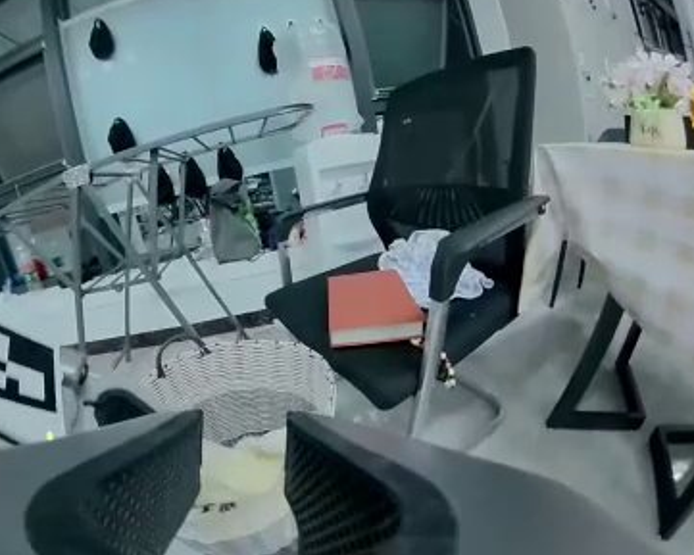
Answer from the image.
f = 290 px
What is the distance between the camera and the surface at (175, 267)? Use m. The depth is 1.283 m.
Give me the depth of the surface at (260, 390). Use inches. The camera is 25.0 in from the surface at (260, 390).
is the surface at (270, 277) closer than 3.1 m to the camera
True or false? True.
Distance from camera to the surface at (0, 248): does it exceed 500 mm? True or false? True.
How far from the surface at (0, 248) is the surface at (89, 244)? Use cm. It comes to 71.2 cm.
